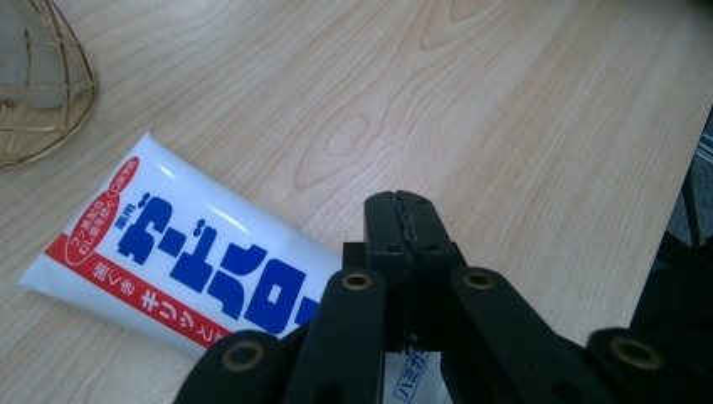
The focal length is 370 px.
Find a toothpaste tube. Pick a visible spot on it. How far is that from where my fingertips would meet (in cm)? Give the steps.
Where the fingertips would meet: at (387, 226), depth ~ 11.4 cm
Toothpaste tube: at (172, 258), depth ~ 10.6 cm
Forward = object depth - fingertip depth = 10.6 - 11.4 = -0.8 cm
Right of the fingertips ~ -6.3 cm
Down from the fingertips ~ 0.9 cm
Total distance = sqrt(forward**2 + right**2 + down**2) = sqrt((-0.8)**2 + (-6.3)**2 + 0.9**2) = 6.4 cm
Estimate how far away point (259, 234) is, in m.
0.11
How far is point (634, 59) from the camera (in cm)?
19.6
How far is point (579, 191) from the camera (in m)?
0.16
